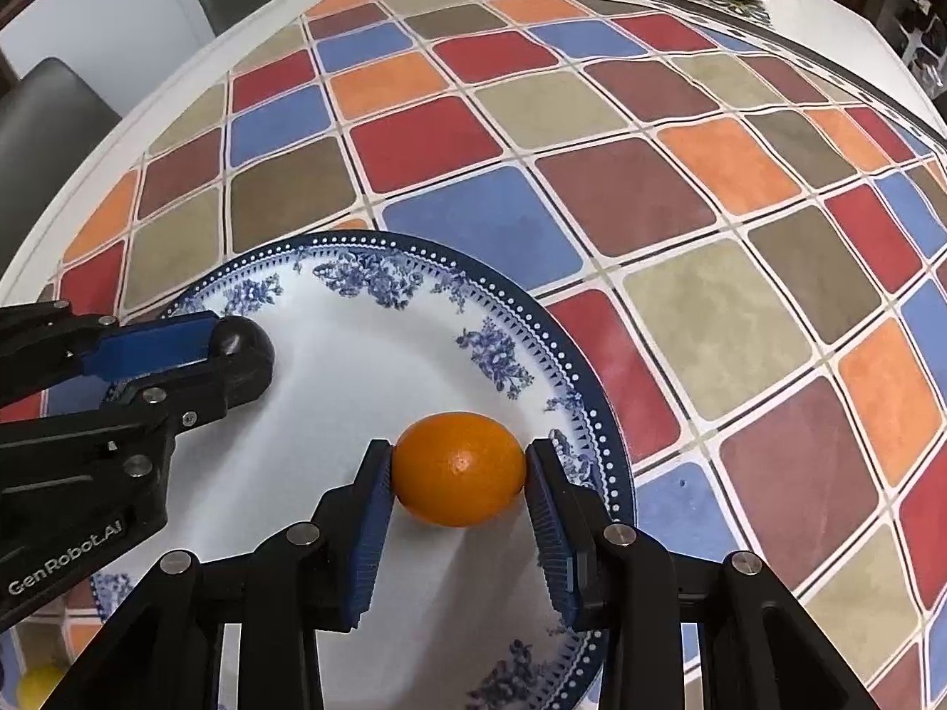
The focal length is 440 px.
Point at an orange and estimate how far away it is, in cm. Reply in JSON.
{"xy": [459, 465], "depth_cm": 10.3}
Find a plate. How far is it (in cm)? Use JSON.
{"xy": [459, 667], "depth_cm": 10.5}
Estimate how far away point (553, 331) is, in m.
0.142
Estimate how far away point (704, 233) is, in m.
0.172
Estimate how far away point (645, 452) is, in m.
0.135
